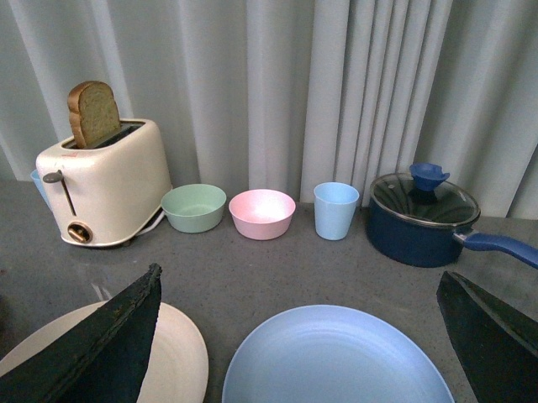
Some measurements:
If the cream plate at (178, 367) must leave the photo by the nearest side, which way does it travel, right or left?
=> left
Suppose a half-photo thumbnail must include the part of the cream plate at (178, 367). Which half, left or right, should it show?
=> left
